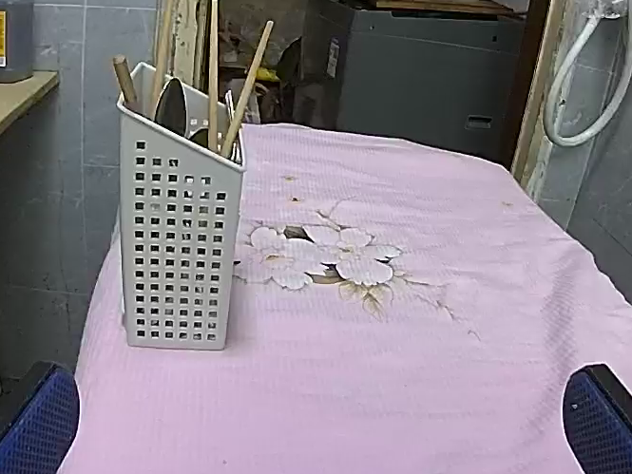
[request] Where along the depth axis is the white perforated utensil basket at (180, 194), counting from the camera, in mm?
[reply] ~334 mm
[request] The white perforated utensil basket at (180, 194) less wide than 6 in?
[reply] Yes
